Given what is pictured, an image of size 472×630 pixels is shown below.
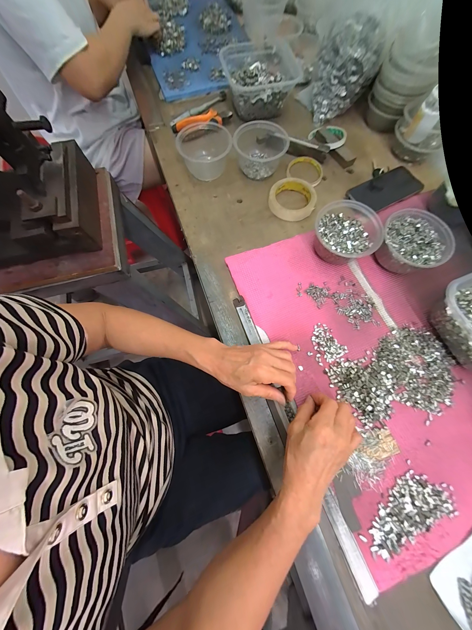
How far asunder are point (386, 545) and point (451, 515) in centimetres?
10.2

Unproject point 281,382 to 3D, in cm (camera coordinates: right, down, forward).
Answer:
(6.3, 9.3, 29.1)

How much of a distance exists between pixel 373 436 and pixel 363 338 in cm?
15.1

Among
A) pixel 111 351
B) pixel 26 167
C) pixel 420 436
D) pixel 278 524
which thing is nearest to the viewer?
pixel 278 524

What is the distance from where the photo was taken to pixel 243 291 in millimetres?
392

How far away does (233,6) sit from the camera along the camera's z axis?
707 millimetres

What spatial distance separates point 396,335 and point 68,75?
0.921 m

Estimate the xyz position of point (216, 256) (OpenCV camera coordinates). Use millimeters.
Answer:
(-40, -120, 432)

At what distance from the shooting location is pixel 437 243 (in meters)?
0.371

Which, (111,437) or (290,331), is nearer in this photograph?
(111,437)

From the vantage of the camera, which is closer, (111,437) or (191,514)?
(111,437)

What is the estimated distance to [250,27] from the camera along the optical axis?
67.7 cm

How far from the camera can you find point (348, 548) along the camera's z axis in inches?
10.99

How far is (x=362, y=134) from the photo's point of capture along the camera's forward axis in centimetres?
54.0

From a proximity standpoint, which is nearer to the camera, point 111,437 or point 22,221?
point 111,437

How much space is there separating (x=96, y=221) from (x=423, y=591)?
2.688 feet

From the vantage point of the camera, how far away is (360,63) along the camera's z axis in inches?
17.90

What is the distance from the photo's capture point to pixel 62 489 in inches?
7.27

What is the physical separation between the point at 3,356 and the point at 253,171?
1.744 ft

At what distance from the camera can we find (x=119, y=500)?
0.241 m

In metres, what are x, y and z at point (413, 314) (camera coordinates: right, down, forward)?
(0.321, -0.001, 0.380)

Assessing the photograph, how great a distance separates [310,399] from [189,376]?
0.323 m

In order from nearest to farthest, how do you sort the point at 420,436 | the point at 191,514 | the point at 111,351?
the point at 420,436, the point at 191,514, the point at 111,351
